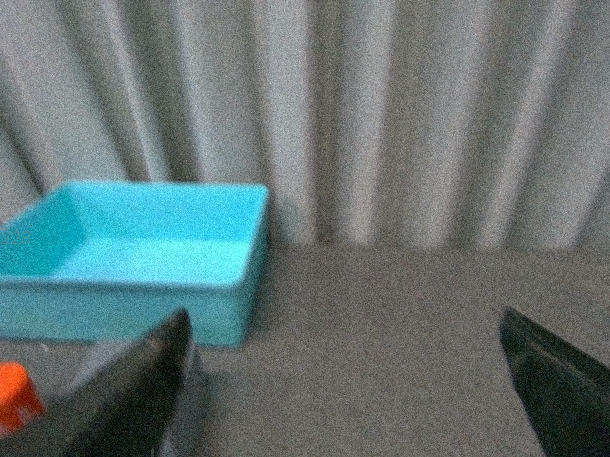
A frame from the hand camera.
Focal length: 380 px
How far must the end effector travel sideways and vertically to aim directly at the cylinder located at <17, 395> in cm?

23.2 left and 18.5 down

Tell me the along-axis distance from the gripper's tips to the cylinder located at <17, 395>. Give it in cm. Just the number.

11.2

